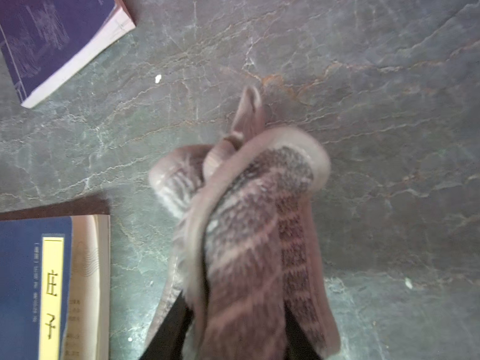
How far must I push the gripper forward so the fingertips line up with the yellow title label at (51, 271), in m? 0.050 m
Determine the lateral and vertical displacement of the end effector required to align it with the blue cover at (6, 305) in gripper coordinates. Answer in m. Left: 0.191 m; down: 0.079 m
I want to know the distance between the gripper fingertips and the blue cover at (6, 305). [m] 0.212 m
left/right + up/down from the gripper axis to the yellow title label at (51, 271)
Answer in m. Left: 0.136 m; down: 0.039 m
